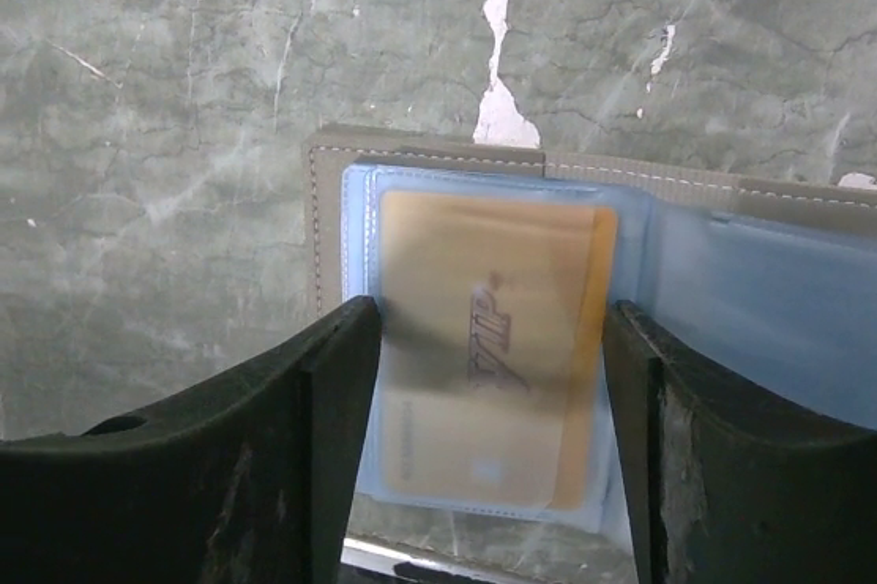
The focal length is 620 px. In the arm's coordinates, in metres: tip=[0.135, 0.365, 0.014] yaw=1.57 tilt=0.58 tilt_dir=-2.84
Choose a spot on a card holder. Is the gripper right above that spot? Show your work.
Card holder: pixel (868, 330)
Where the gripper would land: (503, 308)
Offset right in the picture ~ 0.083 m
Offset up in the picture ~ 0.000 m
Picture right, in the arm's axes = (cos(yaw), sin(yaw)) = (cos(1.57), sin(1.57)) = (0.001, 1.000)
Picture up, in the arm's axes = (-sin(yaw), cos(yaw)) = (-1.000, 0.001)
Move = offset right * picture right + offset up * picture up = 0.083 * (0.001, 1.000) + 0.000 * (-1.000, 0.001) = (0.000, 0.083) m
New position = tip + move = (0.135, 0.365) + (0.000, 0.083) = (0.135, 0.448) m
Distance to move = sqrt(0.000**2 + 0.083**2) = 0.083 m
Lined up (within 0.02 m)? 0.083 >= 0.02, so no
